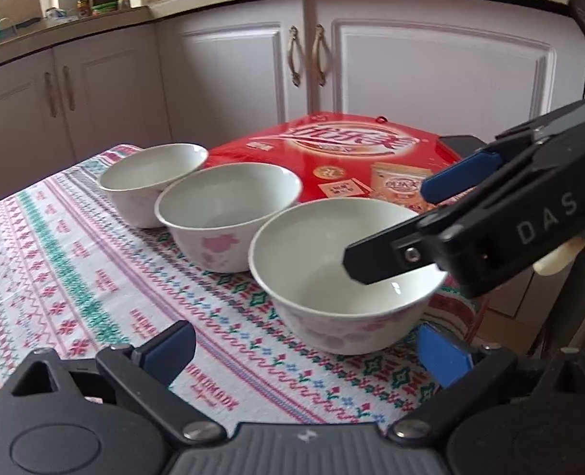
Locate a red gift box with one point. (350,157)
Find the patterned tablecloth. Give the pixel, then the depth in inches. (70,292), 9.9 inches
